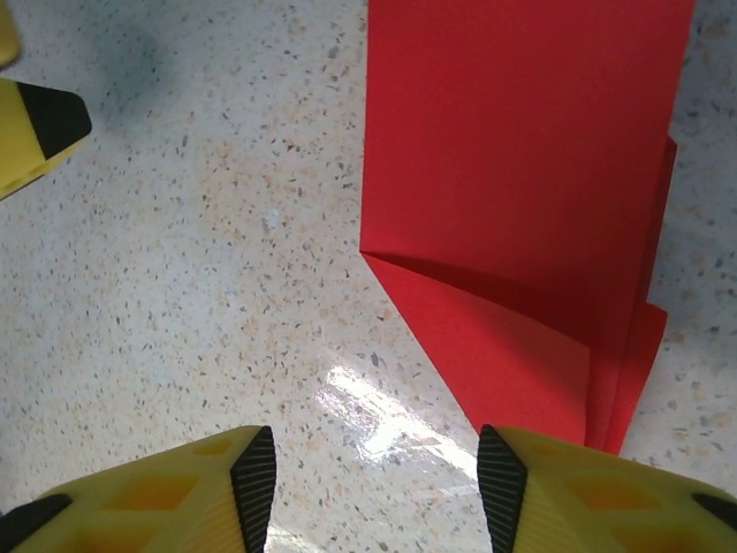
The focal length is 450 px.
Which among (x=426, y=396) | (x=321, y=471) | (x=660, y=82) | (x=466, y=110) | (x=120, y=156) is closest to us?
(x=660, y=82)

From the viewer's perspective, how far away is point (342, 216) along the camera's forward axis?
0.572ft

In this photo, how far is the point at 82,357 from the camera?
261 mm

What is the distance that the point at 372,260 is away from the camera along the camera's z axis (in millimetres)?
169

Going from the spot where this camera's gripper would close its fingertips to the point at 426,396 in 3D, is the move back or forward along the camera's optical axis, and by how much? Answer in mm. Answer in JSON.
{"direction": "forward", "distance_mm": 70}

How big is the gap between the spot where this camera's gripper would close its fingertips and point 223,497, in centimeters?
3.6

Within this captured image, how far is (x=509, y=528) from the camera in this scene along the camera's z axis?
7.4 centimetres

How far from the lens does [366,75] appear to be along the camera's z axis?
0.166 meters

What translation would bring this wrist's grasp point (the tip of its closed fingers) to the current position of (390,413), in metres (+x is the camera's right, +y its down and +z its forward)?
(0.006, 0.015, 0.077)

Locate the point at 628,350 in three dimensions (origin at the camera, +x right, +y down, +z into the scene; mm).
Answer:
(72, 19, 125)

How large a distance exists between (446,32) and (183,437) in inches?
8.40

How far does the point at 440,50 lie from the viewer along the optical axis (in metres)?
0.148

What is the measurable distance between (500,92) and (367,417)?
0.124 metres

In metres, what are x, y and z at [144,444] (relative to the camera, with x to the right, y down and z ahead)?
(-0.121, 0.087, 0.239)

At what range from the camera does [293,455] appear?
0.193 meters

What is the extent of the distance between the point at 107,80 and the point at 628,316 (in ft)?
0.865

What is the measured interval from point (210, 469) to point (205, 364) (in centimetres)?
15.4

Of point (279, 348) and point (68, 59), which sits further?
point (68, 59)

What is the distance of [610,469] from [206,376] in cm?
18.6

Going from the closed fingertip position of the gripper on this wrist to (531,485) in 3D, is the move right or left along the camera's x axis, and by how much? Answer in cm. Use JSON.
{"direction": "right", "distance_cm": 2.2}

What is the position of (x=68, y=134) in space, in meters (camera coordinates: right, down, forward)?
(-0.119, -0.058, 0.176)

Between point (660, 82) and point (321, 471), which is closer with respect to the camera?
point (660, 82)

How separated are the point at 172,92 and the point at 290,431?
167 mm

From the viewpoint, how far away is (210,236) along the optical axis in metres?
0.208

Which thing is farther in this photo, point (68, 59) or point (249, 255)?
point (68, 59)

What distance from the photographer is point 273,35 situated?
7.24 inches

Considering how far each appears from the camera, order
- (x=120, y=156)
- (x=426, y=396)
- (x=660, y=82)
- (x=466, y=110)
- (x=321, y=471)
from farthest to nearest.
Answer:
(x=120, y=156), (x=321, y=471), (x=426, y=396), (x=466, y=110), (x=660, y=82)
